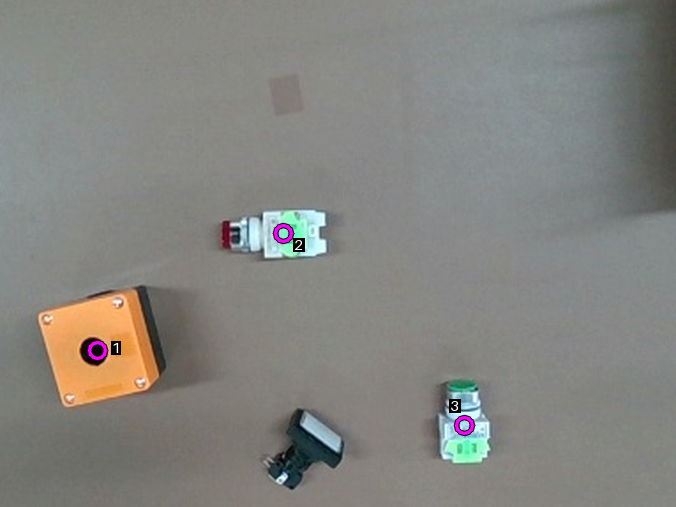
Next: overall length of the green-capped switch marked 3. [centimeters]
From one end to the other, the green-capped switch marked 3 is roughly 6.8 cm.

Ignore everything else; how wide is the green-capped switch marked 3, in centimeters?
The true width of the green-capped switch marked 3 is 4.1 cm.

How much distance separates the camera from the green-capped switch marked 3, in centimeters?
The distance from the camera to the green-capped switch marked 3 is 55.4 cm.

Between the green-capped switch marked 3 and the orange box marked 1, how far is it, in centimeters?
From the orange box marked 1 to the green-capped switch marked 3 it is 29.9 cm.

